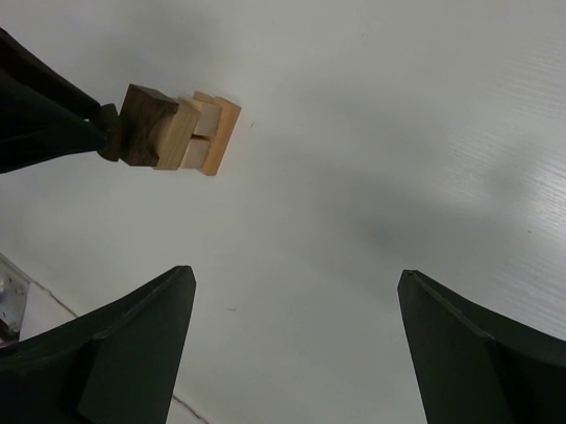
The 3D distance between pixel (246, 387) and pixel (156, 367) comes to 346 millimetres.
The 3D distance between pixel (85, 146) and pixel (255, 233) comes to 173 millimetres.
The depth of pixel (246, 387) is 429 millimetres.
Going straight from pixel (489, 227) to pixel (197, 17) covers 341 millimetres.
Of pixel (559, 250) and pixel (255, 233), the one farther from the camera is pixel (255, 233).
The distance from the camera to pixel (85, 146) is 296 millimetres.
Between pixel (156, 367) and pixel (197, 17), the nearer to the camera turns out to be pixel (156, 367).
